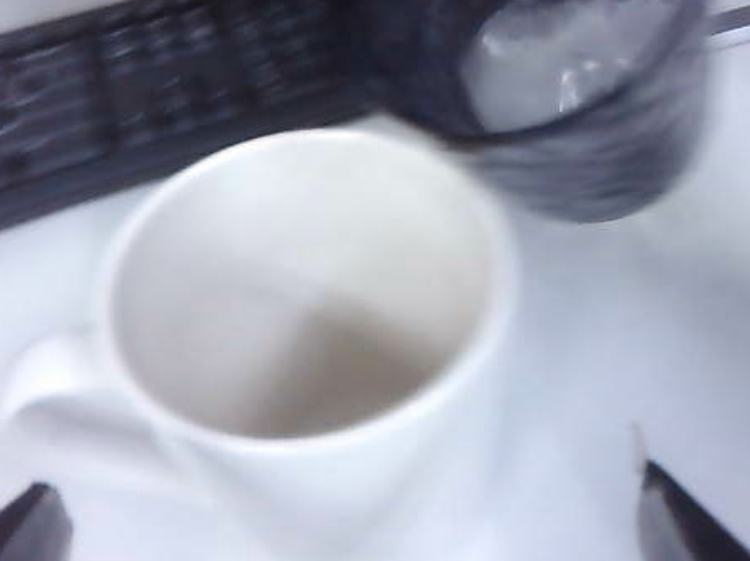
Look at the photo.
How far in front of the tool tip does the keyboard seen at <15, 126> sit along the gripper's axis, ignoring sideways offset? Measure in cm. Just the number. 25.1
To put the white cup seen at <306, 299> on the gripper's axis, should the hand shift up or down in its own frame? down
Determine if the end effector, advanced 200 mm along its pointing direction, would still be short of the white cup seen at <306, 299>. no
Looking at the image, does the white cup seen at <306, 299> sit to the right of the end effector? no
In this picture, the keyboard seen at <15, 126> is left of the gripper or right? left
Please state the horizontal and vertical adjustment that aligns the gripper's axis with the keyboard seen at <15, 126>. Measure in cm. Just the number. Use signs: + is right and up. [-17.6, -6.1]
